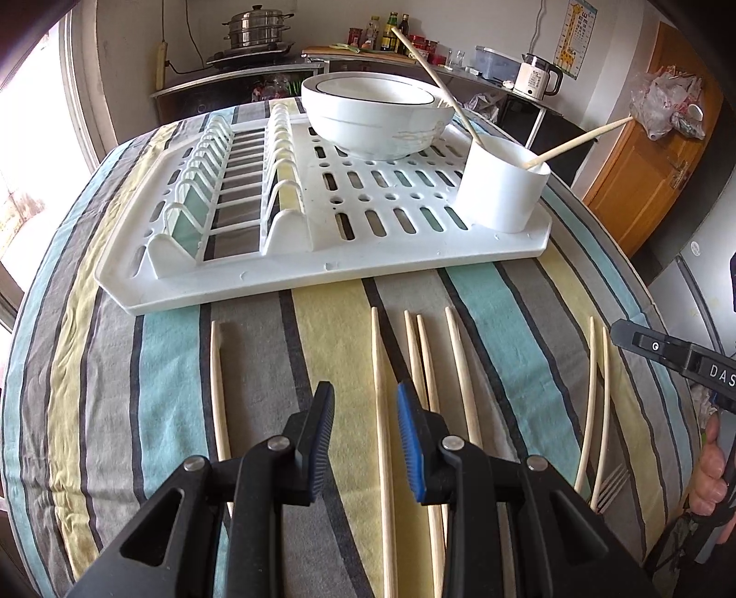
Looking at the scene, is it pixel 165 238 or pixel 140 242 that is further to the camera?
pixel 140 242

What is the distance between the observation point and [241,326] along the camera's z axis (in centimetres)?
14.9

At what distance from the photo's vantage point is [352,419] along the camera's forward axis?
13.1 centimetres

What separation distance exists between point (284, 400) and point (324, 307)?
0.190 feet

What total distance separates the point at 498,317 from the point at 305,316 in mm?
122

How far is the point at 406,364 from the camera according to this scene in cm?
14.9

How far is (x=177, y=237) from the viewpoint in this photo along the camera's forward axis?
0.562ft

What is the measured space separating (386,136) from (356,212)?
0.08 m

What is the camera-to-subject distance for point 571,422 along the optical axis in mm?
137

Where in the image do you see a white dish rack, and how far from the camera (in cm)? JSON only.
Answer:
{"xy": [323, 257], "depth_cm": 16.8}

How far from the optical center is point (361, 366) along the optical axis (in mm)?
145

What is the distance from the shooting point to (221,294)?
0.15 metres

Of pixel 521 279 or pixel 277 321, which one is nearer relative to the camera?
pixel 277 321

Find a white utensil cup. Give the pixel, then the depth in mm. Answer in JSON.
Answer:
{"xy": [504, 185], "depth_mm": 169}

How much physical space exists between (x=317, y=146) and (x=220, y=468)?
0.987 ft

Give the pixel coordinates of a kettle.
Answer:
[536, 76]

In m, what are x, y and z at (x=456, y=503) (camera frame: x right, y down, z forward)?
(0.022, 0.044, 0.054)

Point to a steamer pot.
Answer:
(257,27)

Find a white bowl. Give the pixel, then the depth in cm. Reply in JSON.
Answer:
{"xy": [376, 115], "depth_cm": 18.1}

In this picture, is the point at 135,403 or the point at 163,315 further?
the point at 163,315

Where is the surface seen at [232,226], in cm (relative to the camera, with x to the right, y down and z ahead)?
(-9.4, -6.5, 18.1)

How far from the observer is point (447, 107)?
0.621 ft
